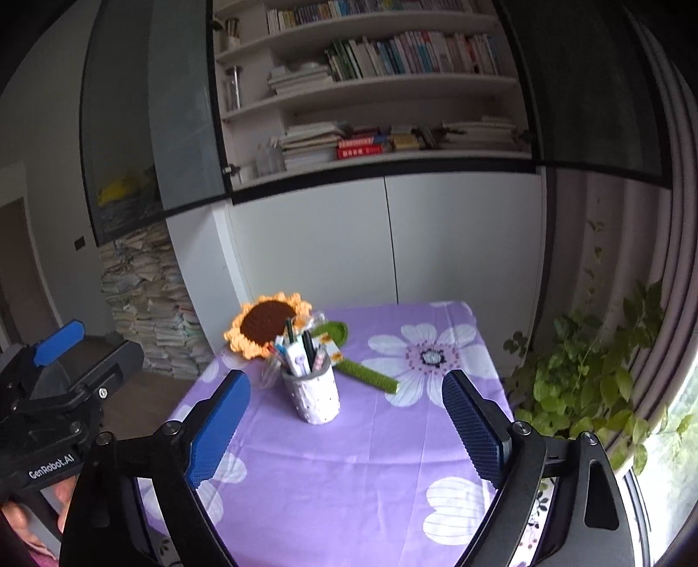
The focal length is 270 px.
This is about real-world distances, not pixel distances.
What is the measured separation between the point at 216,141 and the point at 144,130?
0.308 m

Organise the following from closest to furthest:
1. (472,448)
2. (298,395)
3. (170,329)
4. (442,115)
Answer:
(472,448), (298,395), (442,115), (170,329)

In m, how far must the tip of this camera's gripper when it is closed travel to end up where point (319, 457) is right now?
0.266

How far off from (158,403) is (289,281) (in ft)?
3.473

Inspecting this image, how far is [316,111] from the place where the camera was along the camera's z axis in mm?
896

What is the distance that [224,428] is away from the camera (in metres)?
0.085

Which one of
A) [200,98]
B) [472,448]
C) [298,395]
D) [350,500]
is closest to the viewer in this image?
[472,448]

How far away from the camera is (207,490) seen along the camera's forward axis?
26.9 cm

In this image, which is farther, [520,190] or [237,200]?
[237,200]

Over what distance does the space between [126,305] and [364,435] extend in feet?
5.038

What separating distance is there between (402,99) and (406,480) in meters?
1.156

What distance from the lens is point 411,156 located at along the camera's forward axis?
0.692 m

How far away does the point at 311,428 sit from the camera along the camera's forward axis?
370 millimetres

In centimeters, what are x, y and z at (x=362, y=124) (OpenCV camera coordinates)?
(6.2, -69.0, 90.7)

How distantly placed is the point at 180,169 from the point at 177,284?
1.908 feet

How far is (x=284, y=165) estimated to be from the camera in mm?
792

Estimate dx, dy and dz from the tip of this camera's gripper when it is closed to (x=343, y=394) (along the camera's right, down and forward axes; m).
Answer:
(-0.006, 0.122, 0.299)

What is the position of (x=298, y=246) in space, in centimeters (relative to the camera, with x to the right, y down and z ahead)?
(-15.7, -16.8, 84.6)

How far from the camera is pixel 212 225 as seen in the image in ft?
2.552

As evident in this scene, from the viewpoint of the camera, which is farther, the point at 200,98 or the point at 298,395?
the point at 200,98

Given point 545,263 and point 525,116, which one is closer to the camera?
point 525,116

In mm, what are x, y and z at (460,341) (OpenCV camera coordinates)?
(225, 86, 495)

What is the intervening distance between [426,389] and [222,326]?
82.7 cm

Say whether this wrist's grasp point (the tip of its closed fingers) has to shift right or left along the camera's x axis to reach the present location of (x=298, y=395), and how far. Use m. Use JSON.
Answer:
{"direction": "left", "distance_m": 0.068}

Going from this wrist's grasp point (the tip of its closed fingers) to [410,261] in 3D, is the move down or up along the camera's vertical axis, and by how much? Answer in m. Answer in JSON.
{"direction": "up", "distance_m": 0.152}

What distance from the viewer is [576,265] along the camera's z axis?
1.969 ft

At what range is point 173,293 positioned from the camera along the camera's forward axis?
1.037m
